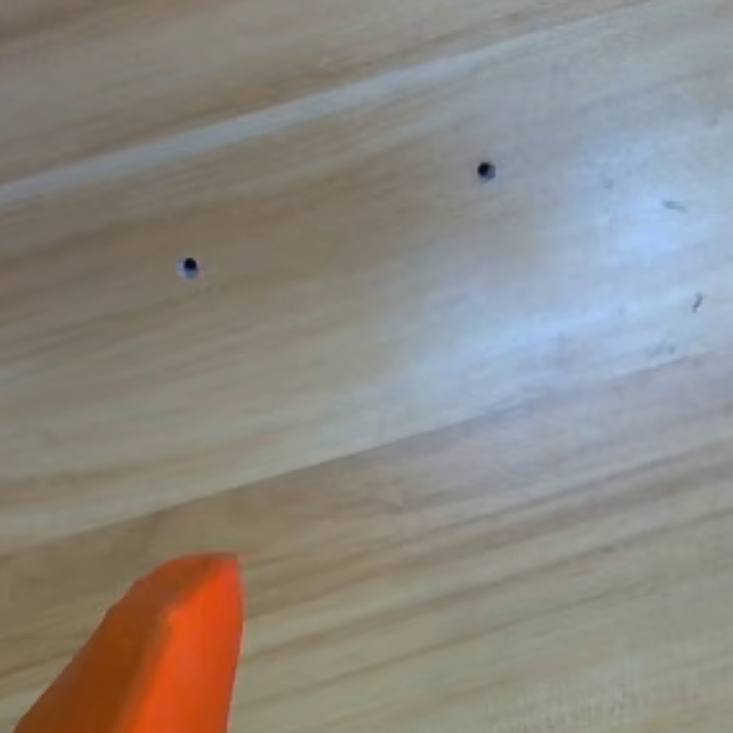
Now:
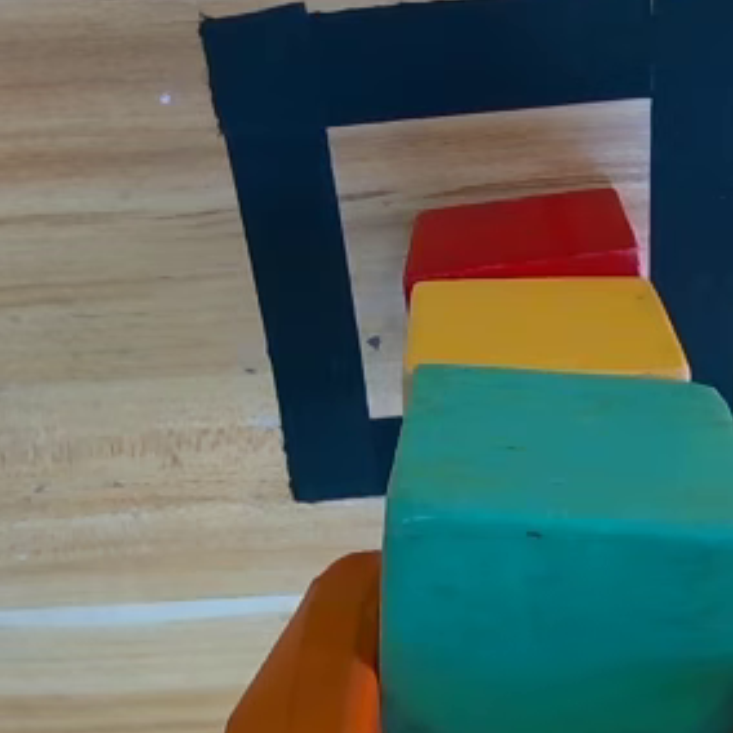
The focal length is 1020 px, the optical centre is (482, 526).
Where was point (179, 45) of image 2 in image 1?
out of view
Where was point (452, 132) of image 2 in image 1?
out of view
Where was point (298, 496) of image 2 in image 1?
out of view
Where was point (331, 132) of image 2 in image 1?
out of view
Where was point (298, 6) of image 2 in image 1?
out of view
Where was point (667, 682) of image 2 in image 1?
out of view
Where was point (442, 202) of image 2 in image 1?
out of view
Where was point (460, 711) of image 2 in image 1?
out of view
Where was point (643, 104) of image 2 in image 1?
out of view
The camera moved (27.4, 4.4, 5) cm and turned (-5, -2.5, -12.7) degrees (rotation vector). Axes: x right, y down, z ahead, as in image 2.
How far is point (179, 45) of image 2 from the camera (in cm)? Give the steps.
In image 1: out of view, so can't triangulate
Estimated depth ≈ 18.7 cm
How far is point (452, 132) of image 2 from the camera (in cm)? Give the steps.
In image 1: out of view, so can't triangulate
Estimated depth ≈ 19.5 cm
